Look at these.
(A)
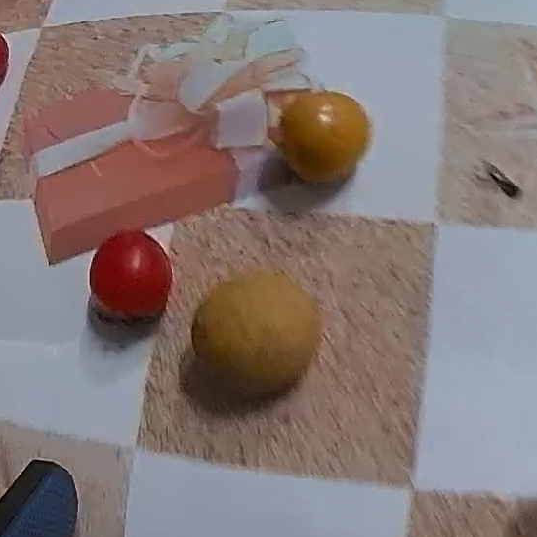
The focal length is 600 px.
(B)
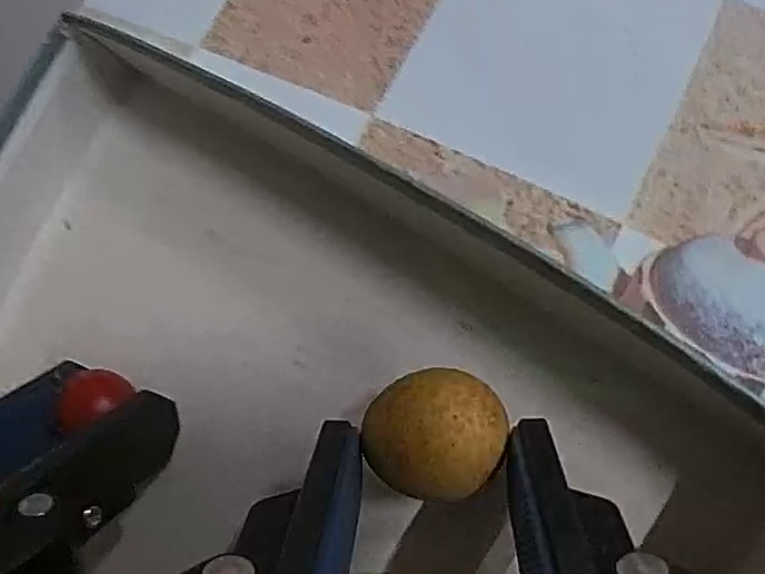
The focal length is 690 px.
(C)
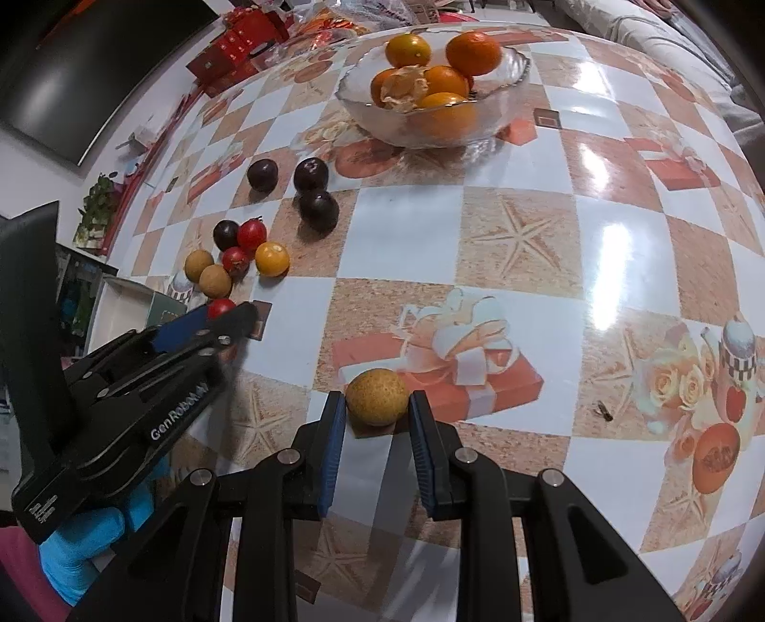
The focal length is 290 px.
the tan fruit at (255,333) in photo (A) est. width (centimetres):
2.6
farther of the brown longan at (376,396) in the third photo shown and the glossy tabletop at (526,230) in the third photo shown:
glossy tabletop
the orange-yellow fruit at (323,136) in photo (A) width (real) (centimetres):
2.4
